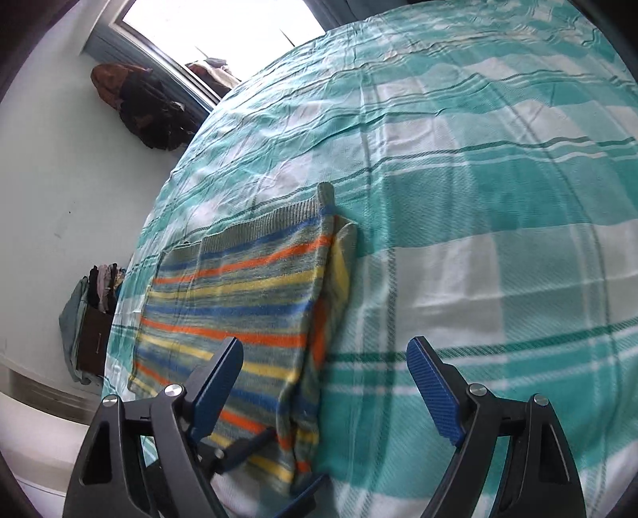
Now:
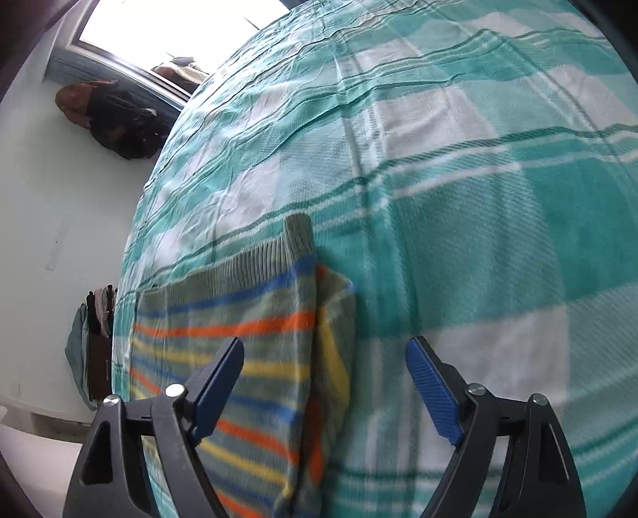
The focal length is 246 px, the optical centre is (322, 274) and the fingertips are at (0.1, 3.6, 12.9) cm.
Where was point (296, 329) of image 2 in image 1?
[318, 246]
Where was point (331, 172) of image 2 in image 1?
[349, 164]
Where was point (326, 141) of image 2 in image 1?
[348, 146]
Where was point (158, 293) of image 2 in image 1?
[190, 246]
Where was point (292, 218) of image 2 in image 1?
[322, 184]
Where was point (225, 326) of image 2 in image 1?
[258, 258]
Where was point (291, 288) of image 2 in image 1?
[317, 225]
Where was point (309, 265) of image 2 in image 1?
[331, 210]
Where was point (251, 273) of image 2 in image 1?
[287, 220]
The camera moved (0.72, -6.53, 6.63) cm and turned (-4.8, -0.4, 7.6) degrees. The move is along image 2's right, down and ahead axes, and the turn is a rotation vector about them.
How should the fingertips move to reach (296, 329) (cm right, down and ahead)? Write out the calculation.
Match in image 1: (318, 246)
Lens distortion: small
Without the rotation = (318, 246) rotated by (4.8, 0.4, -7.6) degrees = (315, 226)
Parallax in y = 226 - 329 = -103 px
Pixels from centre = 226 - 274 = -48 px
Depth = (focal length · move down - pixels from centre · move ahead) / parallax = (246 · (-6.53) - (-48) · 6.63) / (-103) = (-1606.38 - (-318.24)) / (-103) = -1288.14 / (-103) = 12.5 cm
Right of the camera = (x - centre x) · depth / focal length = (296 - 322) · 12.5 / 246 = -1.3 cm
Down from the camera = (y - centre y) · depth / focal length = (329 - 274) · 12.5 / 246 = 2.8 cm
Offset = (right, down, depth) - fingertips = (-1.3, 2.8, 12.5) - (0.1, 3.6, 12.9) = (-1.4, -0.8, -0.4) cm
Is that point where the fingertips would close? yes
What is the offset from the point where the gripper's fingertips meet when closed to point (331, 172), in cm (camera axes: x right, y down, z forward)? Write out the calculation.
Match in image 1: (349, 164)
Lens distortion: too large to triangulate
Depth ≈ 15.5 cm
Right of the camera ≈ 0.6 cm
Down from the camera ≈ -6.8 cm
Offset = (right, down, depth) - fingertips = (0.6, -6.8, 15.5) - (0.1, 3.6, 12.9) = (0.5, -10.4, 2.6) cm
Is that point where the fingertips would close? no
